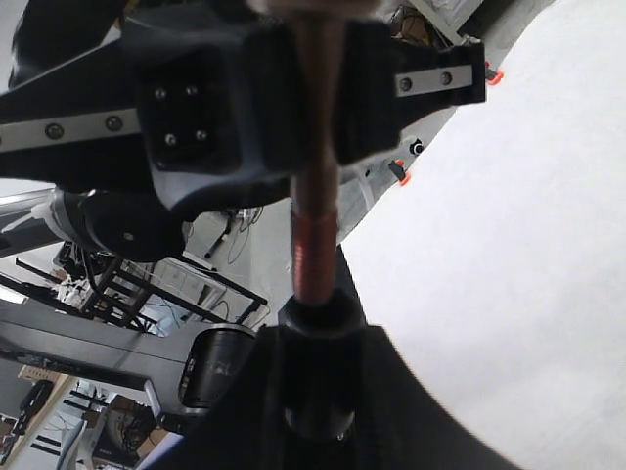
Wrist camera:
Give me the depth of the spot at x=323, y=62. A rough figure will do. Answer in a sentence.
It's 80mm away.

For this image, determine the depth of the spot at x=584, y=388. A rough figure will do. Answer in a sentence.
The depth is 310mm.

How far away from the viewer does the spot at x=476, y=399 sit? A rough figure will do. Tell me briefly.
370mm.

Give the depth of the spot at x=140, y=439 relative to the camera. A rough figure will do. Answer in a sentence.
The spot at x=140, y=439 sits about 2518mm away.

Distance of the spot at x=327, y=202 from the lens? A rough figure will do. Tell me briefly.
Approximately 92mm.

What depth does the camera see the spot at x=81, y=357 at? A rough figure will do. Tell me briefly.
About 439mm.

